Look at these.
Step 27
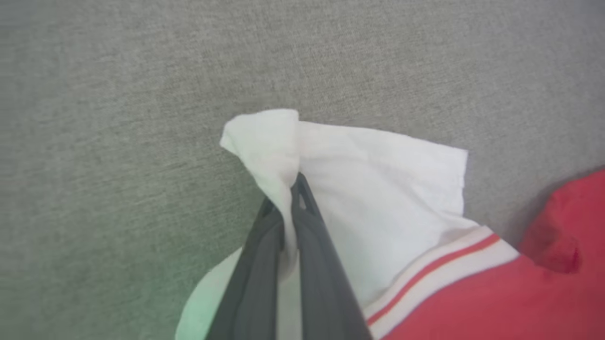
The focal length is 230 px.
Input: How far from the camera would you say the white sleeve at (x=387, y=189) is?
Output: 12.1 cm
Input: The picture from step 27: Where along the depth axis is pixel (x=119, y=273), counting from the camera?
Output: 9.8 cm
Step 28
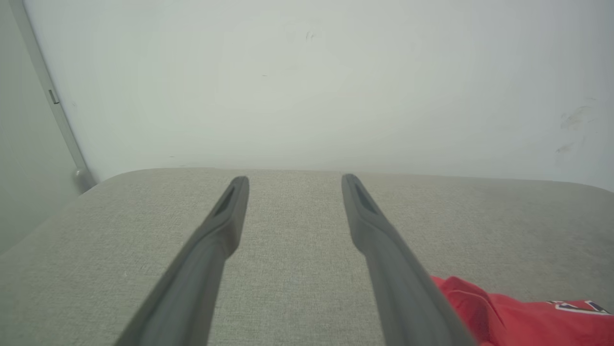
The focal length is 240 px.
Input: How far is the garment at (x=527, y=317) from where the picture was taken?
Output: 17.9 cm
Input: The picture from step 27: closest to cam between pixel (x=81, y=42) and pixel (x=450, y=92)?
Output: Pixel (x=81, y=42)
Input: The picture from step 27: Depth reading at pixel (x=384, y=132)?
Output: 12.3 cm
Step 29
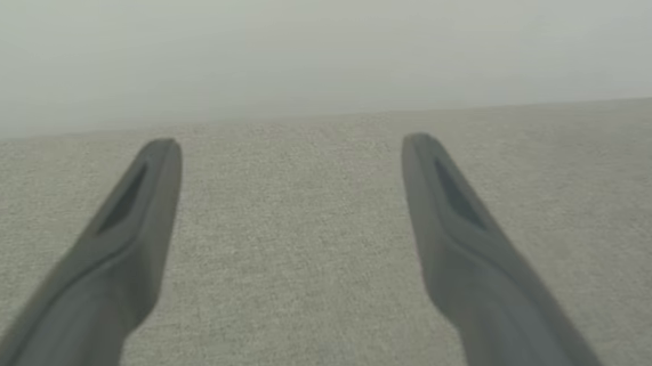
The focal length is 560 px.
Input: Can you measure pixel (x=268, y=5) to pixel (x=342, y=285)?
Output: 36.4 cm
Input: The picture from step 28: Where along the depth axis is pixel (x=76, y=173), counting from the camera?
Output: 67.7 cm
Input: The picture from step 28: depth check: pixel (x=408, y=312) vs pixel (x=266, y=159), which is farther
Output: Pixel (x=266, y=159)
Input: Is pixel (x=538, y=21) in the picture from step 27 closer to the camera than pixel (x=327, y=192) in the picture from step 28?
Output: Yes
